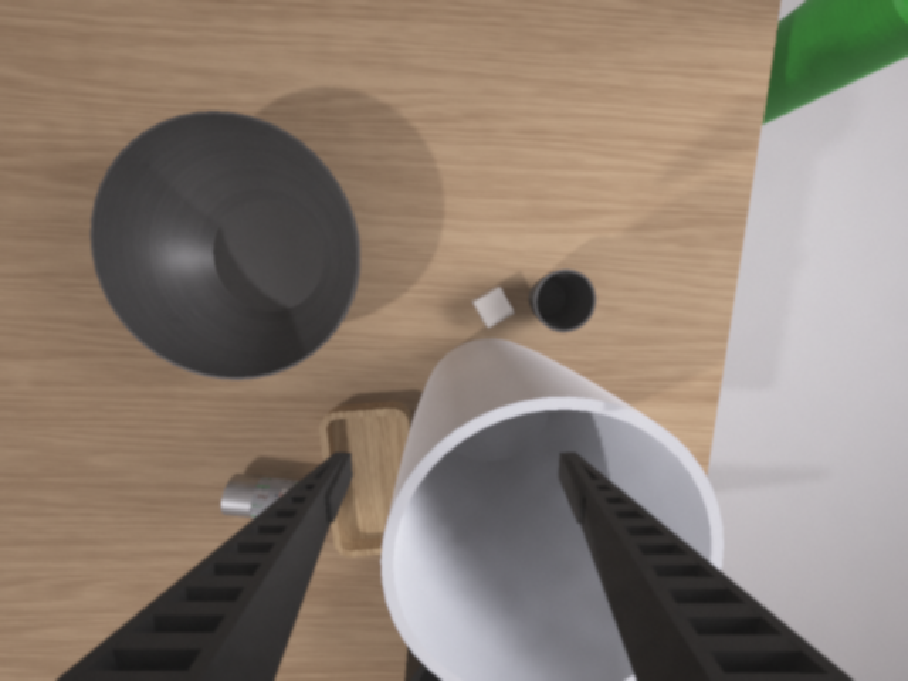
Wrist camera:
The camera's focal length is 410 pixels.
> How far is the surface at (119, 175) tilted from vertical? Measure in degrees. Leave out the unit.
7
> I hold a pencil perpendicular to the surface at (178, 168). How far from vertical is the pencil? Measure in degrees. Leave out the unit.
59
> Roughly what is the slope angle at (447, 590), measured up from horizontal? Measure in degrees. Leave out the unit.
89
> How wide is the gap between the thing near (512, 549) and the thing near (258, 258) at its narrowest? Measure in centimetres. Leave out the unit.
7.2
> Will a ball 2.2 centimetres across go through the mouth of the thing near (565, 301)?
Yes
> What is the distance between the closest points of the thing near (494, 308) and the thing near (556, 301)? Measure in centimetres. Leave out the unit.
1.3
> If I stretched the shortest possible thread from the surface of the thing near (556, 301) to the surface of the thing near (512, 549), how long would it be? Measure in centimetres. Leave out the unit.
2.0
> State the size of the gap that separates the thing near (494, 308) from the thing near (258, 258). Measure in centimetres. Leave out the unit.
9.0
